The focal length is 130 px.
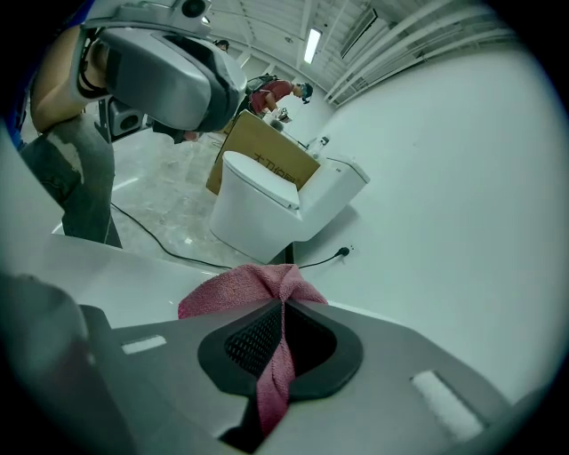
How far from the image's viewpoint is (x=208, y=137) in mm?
1691

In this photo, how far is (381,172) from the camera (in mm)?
587

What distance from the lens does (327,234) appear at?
2.416 ft

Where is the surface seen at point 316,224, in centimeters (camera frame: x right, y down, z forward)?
(14.4, -2.2, 60.9)

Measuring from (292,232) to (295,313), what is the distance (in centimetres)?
55.1

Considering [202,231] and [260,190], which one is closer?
[260,190]

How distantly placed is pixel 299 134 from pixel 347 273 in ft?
12.875

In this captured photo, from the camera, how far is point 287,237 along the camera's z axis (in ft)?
2.166

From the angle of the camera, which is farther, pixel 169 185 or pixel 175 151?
pixel 175 151

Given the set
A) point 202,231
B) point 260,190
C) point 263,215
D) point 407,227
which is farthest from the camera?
point 202,231

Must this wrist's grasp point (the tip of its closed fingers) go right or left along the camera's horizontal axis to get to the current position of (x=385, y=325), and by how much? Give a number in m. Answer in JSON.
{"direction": "right", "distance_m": 0.058}

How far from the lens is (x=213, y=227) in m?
0.684

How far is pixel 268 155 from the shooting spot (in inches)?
32.86

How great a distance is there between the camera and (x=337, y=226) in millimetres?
698

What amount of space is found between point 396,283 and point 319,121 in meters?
4.199

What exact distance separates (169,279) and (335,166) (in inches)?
26.14

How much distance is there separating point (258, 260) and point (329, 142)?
1986mm

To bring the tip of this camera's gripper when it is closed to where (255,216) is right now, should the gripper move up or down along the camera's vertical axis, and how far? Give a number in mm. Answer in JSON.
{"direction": "up", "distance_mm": 111}

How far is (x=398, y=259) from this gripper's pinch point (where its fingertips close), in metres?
0.443

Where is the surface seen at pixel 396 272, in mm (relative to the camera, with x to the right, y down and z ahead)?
(345, 134, 335)

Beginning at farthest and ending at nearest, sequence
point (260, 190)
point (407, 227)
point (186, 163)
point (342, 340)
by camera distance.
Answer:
point (186, 163), point (260, 190), point (407, 227), point (342, 340)

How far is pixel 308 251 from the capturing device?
801 mm

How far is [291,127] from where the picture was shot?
317.9 cm

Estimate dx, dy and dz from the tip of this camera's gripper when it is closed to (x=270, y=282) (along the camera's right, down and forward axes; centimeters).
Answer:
(-0.6, -0.5, 1.0)

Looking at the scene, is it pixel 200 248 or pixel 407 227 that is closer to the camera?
pixel 407 227

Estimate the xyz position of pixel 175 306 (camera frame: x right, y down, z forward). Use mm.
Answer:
(-84, 59, 77)

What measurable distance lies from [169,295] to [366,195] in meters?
0.776
